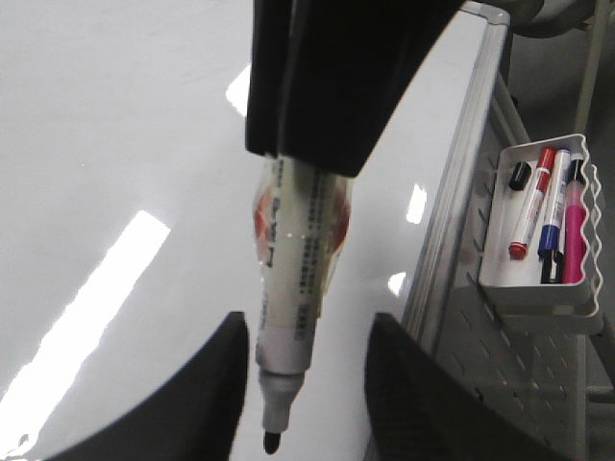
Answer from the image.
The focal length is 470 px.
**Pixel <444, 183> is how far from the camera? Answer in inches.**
about 12.4 in

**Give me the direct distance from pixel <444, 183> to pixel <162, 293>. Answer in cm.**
about 19.0 cm

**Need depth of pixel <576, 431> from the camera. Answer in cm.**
about 55.5 cm

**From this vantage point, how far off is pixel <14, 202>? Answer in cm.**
about 26.2 cm

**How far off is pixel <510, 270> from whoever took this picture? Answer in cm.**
about 44.5 cm

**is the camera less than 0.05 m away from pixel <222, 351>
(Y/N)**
N

